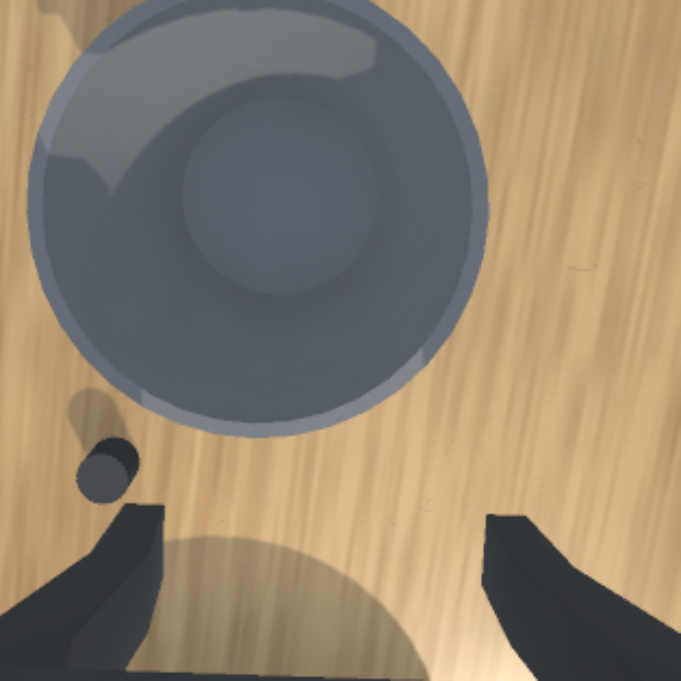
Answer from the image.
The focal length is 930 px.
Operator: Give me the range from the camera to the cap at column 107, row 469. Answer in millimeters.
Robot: That's 259 mm.
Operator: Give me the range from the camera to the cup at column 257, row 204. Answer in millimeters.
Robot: That's 259 mm.
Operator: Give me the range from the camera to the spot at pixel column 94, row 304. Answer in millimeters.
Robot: That's 186 mm.
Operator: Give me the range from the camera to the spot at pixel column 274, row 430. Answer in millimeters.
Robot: That's 180 mm.
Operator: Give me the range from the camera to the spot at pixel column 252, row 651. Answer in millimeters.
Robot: That's 288 mm.
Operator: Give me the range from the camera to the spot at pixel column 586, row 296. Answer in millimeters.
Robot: That's 269 mm.
